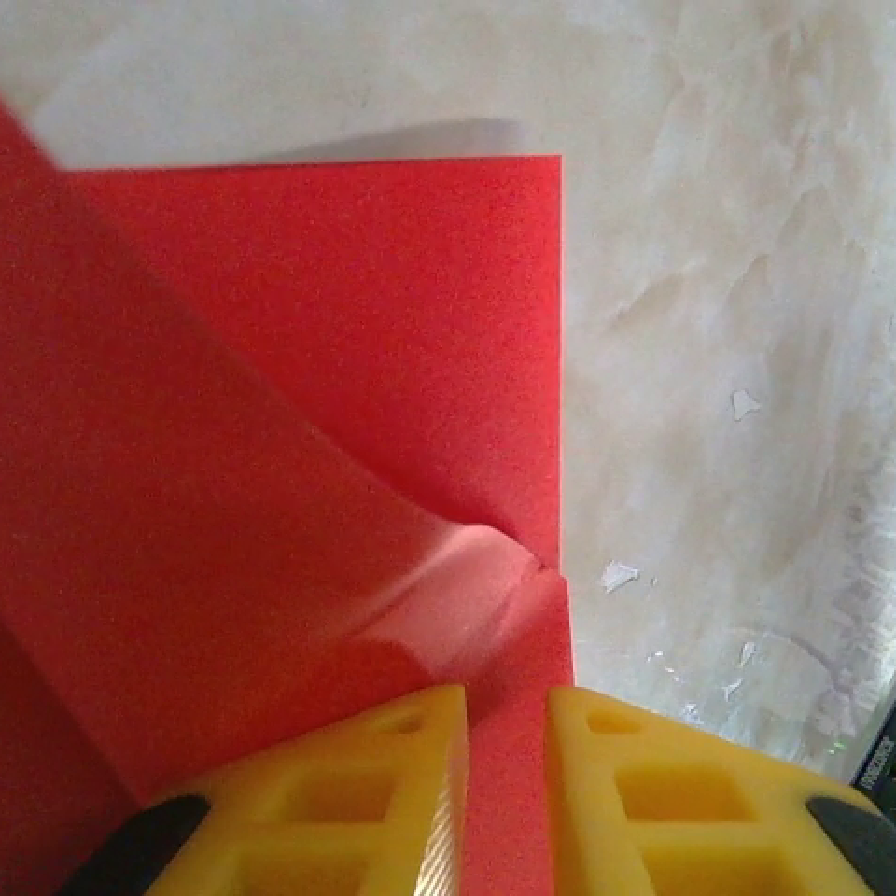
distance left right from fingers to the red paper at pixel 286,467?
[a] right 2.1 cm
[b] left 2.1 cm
b
